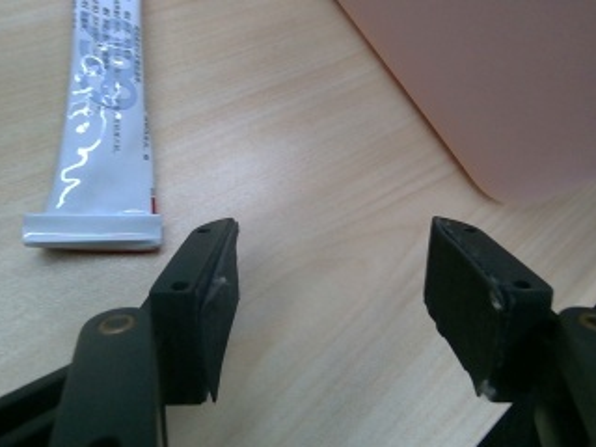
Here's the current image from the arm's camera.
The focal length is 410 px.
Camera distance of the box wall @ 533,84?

approx. 13.2 centimetres

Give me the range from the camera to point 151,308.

approx. 6.8 centimetres

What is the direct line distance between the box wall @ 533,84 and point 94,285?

approx. 15.1 centimetres

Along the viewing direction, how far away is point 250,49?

approx. 15.9 centimetres

